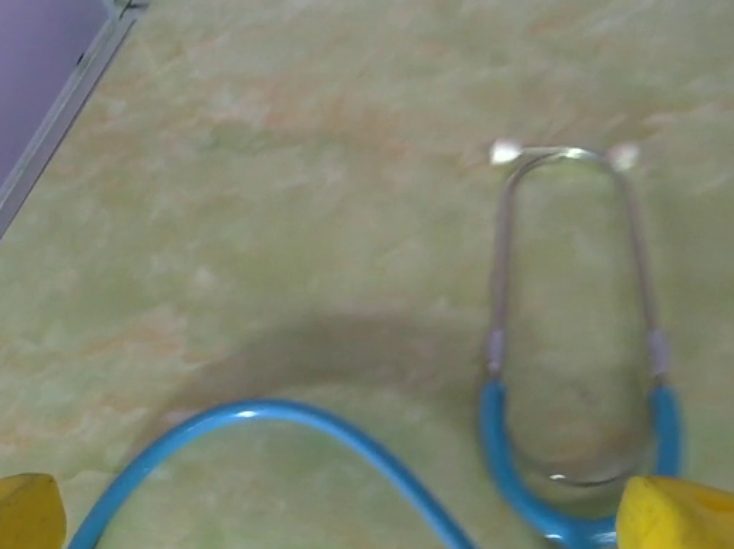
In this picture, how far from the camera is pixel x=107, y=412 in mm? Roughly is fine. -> 236
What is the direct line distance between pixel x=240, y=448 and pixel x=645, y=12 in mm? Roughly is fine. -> 335
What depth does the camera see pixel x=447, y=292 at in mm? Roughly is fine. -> 253
